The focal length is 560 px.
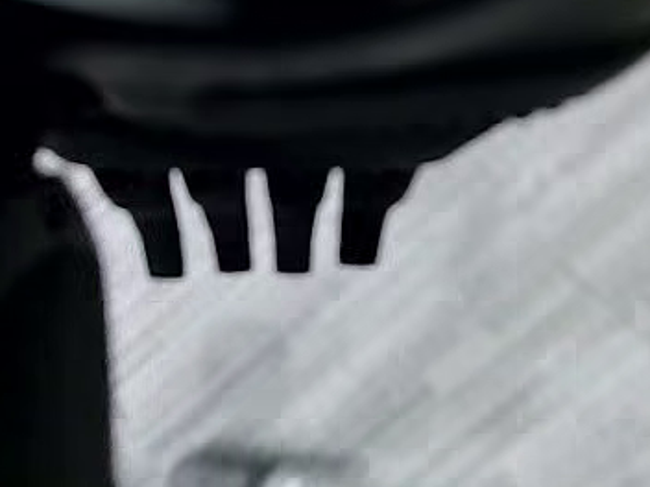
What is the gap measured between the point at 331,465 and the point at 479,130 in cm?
59.2

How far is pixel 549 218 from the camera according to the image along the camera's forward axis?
0.592 m

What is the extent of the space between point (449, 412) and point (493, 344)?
8.5 centimetres

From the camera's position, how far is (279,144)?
0.069 metres

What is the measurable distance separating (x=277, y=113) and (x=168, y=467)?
684mm

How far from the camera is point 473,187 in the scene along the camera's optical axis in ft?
2.008

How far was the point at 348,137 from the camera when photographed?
67 millimetres

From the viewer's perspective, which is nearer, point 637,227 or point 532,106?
point 532,106

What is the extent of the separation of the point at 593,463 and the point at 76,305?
61.0 centimetres

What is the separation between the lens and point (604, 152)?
592 millimetres

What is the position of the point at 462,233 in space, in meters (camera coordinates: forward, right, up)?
(0.608, 0.144, 0.010)

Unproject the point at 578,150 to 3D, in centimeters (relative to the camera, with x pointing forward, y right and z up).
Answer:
(59.6, 25.4, 9.2)

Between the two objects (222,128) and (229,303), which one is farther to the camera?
(229,303)

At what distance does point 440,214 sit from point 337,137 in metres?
0.562

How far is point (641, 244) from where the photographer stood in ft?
1.888

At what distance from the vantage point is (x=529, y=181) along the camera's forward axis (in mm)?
601

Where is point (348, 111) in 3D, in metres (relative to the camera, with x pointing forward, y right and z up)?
(0.061, 0.002, 0.014)

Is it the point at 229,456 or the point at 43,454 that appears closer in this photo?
the point at 43,454

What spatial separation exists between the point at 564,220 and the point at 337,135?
575mm

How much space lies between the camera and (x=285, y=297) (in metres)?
0.641

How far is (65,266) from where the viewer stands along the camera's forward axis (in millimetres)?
65
